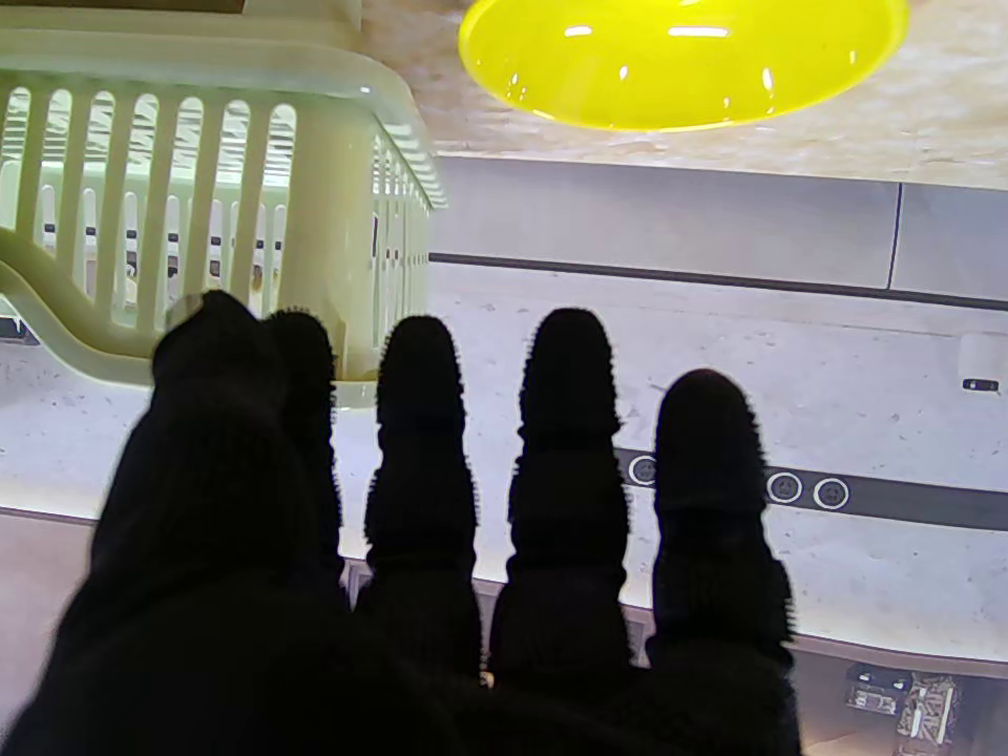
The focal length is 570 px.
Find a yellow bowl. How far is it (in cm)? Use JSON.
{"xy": [606, 64], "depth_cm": 24.1}
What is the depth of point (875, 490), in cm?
51.2
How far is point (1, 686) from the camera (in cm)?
69.1
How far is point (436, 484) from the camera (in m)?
0.11
